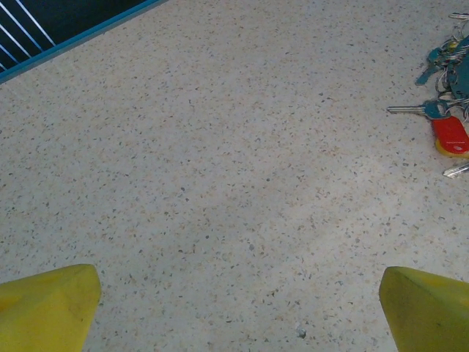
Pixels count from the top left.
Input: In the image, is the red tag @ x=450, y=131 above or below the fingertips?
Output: Above
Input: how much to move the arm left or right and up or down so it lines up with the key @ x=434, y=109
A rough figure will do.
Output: Right 18 cm and up 1 cm
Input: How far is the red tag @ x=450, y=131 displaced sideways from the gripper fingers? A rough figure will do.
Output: Right 19 cm
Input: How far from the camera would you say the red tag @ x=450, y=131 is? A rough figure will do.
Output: 25 cm
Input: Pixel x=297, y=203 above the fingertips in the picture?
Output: Yes
